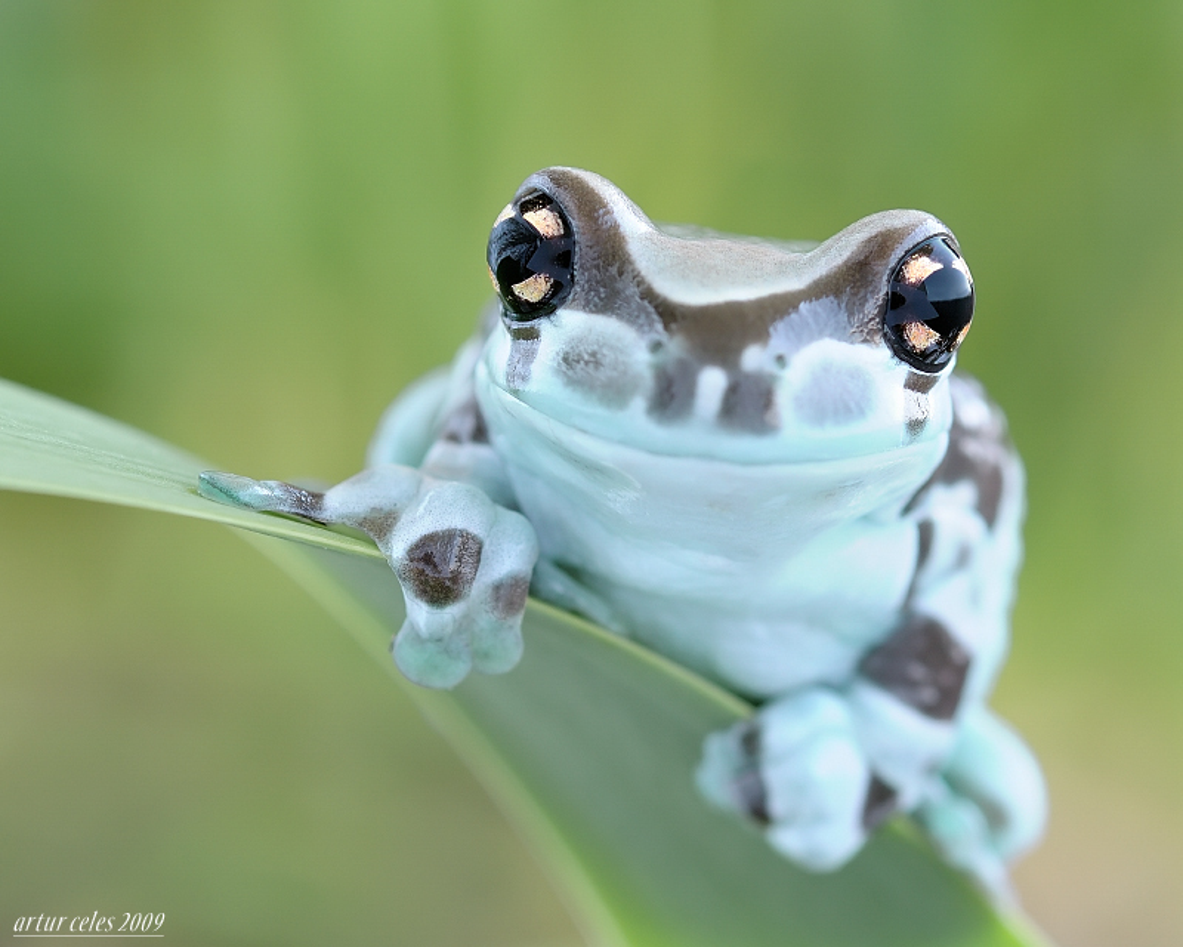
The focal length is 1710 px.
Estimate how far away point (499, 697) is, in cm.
8.7
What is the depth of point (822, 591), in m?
0.087
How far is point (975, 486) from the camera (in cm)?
9.5
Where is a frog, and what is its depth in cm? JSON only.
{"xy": [725, 505], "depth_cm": 7.3}
